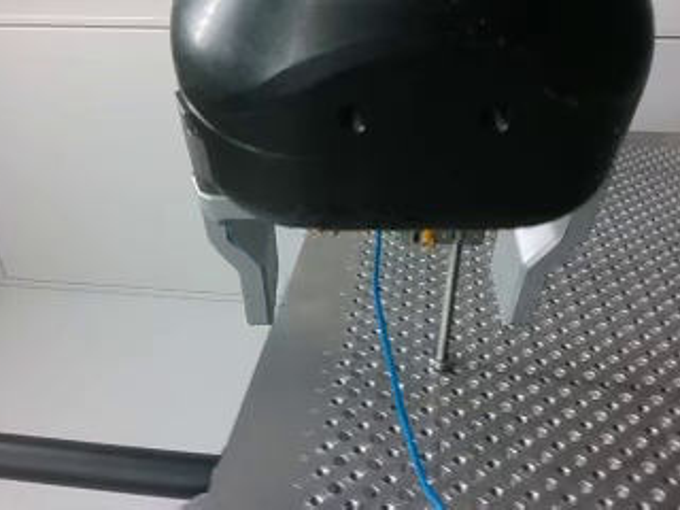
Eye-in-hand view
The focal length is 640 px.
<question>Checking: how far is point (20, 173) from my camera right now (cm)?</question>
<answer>156.9 centimeters</answer>
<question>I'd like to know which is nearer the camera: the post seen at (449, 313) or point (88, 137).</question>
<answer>the post seen at (449, 313)</answer>
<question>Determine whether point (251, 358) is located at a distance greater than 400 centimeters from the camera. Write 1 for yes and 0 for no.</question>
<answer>0</answer>
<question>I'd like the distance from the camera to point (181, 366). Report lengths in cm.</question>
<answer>149.8 centimeters</answer>
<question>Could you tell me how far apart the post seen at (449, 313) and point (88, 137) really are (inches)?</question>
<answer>50.0 inches</answer>
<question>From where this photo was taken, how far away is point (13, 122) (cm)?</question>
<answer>149.5 centimeters</answer>
